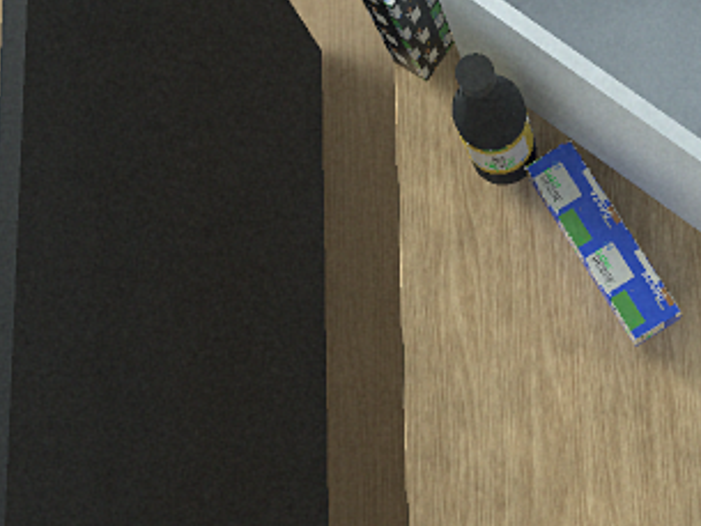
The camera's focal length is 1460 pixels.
Query: Give me the range from the camera to the bottle at column 492, row 120. In feet, please. No need to be exact.
Result: 4 ft
Query: Next: the box at column 603, row 242 or pixel column 162, row 478, which is closer to the camera?
Result: the box at column 603, row 242
Query: Depth to pixel column 398, row 58, please. In feet, please. No need to be exact.
Result: 4 ft
Query: Give me the range from the camera to pixel column 302, row 276. In feet, please. No need to be exact.
Result: 7 ft
Query: ok so pixel column 104, row 361 and pixel column 614, row 93, which one is further away from the camera in this shot
Result: pixel column 104, row 361
Query: What's the z-distance of pixel column 601, row 44 from the camera? In feet, please. No need to be exact.
Result: 4 ft
Query: Tell me the distance between the camera and pixel column 465, row 44. In feet, please. No need to be exact.
Result: 4 ft
